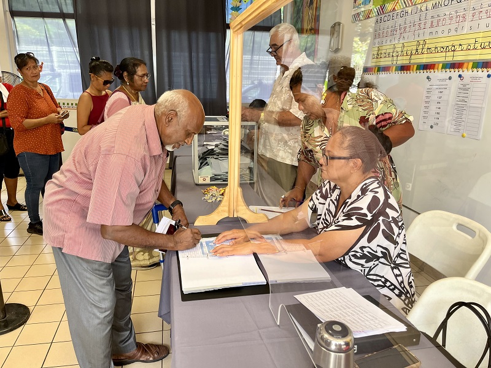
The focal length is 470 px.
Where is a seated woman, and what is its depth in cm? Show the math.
Location: (345, 218)
Edge pixels: (308, 200), (407, 253)
Size in the image = sqrt((407 - 308)^2 + (253 - 200)^2) = 112 px
Actual size: about 46.4 cm
Distance from the camera = focal length * actual size / size in the image = 470 * 46.4 / 112 = 194.7 cm
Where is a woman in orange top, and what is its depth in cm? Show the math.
Location: (35, 133)
Edge pixels: (30, 52), (41, 233)
Size in the image = sqrt((41 - 30)^2 + (233 - 52)^2) = 181 px
Actual size: about 174.9 cm
Distance from the camera = focal length * actual size / size in the image = 470 * 174.9 / 181 = 454.2 cm
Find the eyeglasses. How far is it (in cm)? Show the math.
Location: (333, 157)
Edge pixels: (322, 156), (352, 157)
Size in the image = sqrt((352 - 322)^2 + (157 - 156)^2) = 30 px
Actual size: about 12.0 cm
Distance from the camera = focal length * actual size / size in the image = 470 * 12.0 / 30 = 188.0 cm
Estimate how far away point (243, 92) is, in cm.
278.6
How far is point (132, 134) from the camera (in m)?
2.083
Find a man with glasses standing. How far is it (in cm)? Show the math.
Location: (280, 113)
Edge pixels: (274, 203), (286, 24)
Size in the image = sqrt((286 - 274)^2 + (203 - 24)^2) = 179 px
Actual size: about 93.7 cm
Distance from the camera = focal length * actual size / size in the image = 470 * 93.7 / 179 = 246.0 cm
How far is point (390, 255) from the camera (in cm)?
193.2
